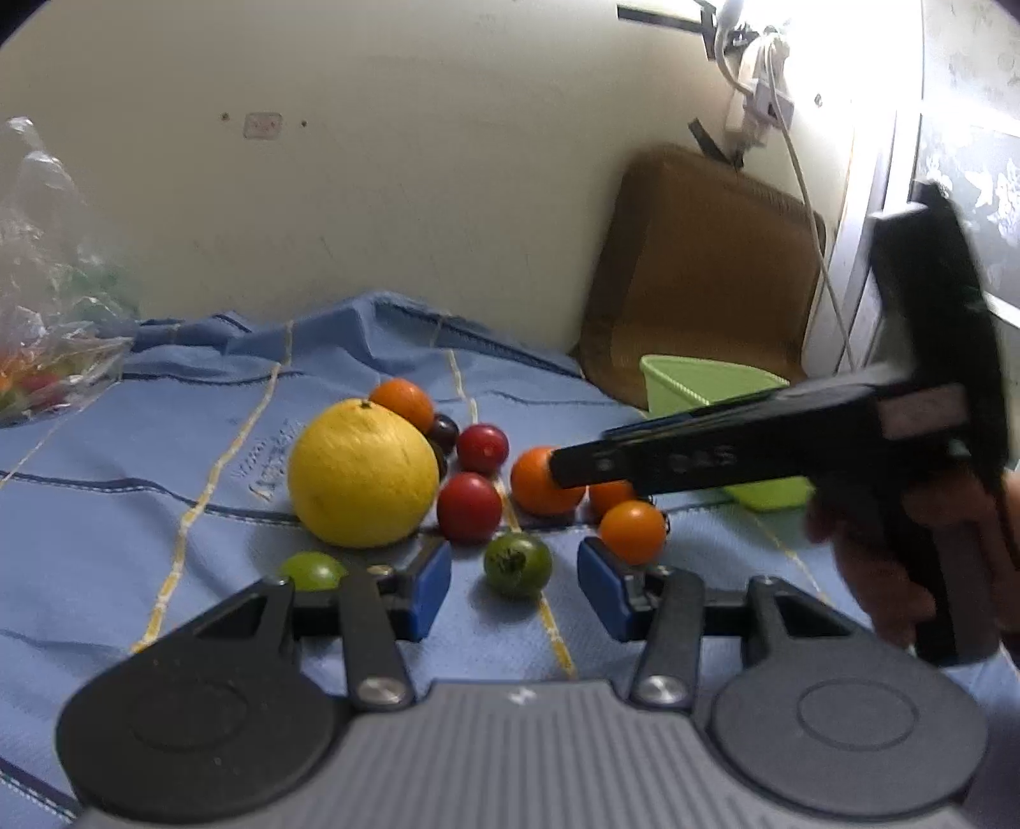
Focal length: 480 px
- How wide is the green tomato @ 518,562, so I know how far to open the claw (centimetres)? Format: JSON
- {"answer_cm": 2.7}
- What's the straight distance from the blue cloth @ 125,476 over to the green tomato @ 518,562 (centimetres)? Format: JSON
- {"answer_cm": 21.1}
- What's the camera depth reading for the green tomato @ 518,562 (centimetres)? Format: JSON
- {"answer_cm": 17.7}
